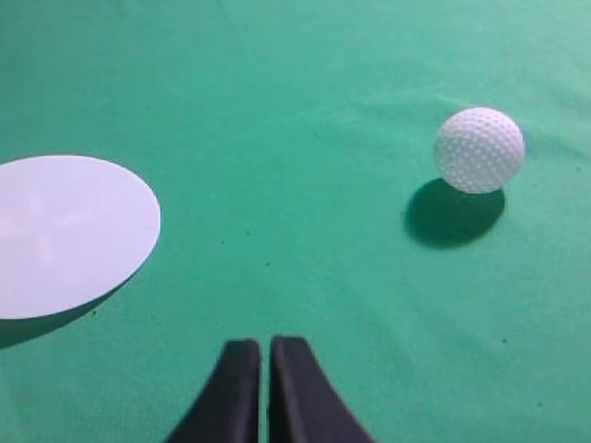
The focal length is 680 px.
Looking at this photo, what's the depth of the flat white plate @ 34,236? Give it in meters. Use a full sentence.

In this image, the depth of the flat white plate @ 34,236 is roughly 0.339 m.

Looking at this photo, what's the depth of the point at 173,130? Give it in meters. Use a full sentence.

In this image, the depth of the point at 173,130 is roughly 0.411 m.

Looking at this photo, what's the depth of the point at 269,233? Give it in meters. Use a full sentence.

In this image, the depth of the point at 269,233 is roughly 0.332 m.

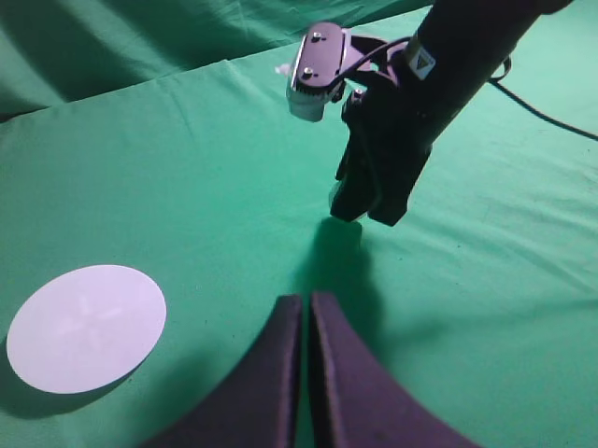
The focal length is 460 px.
Looking at this photo, what's the depth of the point at 220,362? Give it in meters. Use a full sentence.

In this image, the depth of the point at 220,362 is roughly 0.350 m.

Looking at this photo, what's the depth of the white round plate @ 86,328? Give it in meters. Use a full sentence.

In this image, the depth of the white round plate @ 86,328 is roughly 0.376 m.

Looking at this photo, what's the depth of the point at 93,172? Give it in meters. Use a full sentence.

In this image, the depth of the point at 93,172 is roughly 0.542 m.

